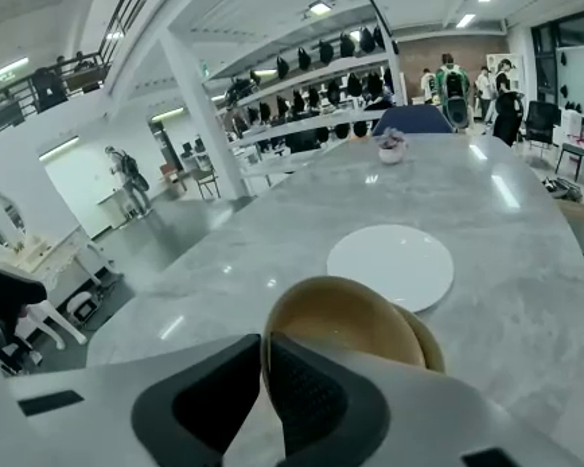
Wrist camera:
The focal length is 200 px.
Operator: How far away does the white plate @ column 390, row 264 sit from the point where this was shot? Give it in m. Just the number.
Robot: 0.245
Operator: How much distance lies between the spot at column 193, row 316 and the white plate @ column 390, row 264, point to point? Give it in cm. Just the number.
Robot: 27.8
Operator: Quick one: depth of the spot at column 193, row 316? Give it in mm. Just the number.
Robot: 260
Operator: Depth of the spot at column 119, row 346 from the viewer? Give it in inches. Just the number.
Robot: 9.1
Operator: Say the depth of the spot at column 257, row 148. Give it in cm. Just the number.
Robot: 285.3
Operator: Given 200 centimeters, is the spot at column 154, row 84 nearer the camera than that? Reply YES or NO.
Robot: NO.
